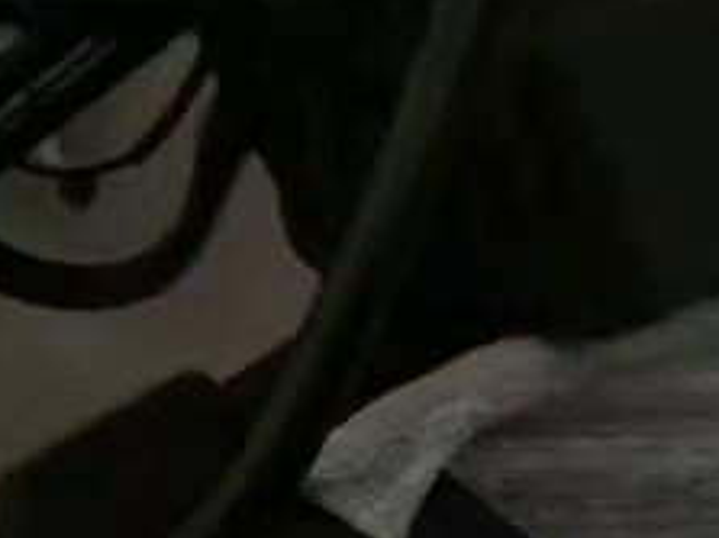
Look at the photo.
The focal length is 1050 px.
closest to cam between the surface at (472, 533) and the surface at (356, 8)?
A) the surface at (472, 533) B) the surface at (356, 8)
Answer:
A)
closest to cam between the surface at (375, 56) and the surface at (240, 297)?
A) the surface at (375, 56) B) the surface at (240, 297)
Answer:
A)
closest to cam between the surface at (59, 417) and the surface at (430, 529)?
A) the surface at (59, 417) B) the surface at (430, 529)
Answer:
B)
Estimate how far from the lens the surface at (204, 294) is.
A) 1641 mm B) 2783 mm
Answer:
A)
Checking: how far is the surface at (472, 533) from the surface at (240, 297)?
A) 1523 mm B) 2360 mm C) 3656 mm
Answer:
A)
